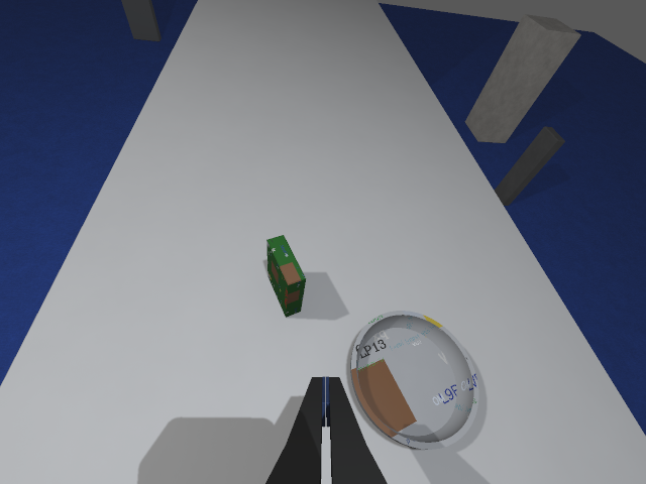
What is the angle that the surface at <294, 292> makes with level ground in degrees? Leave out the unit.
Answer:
90
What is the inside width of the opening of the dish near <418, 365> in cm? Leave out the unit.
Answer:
9.8
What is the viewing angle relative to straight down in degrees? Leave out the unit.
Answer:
38
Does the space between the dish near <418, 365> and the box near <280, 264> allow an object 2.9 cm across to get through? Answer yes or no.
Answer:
Yes
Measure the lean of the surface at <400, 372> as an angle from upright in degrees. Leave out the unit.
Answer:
90
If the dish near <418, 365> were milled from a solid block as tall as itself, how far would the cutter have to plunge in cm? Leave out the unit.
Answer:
1.8
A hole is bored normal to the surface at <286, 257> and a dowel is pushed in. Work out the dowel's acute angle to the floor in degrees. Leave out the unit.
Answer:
90
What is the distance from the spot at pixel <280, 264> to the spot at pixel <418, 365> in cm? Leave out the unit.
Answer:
15.3
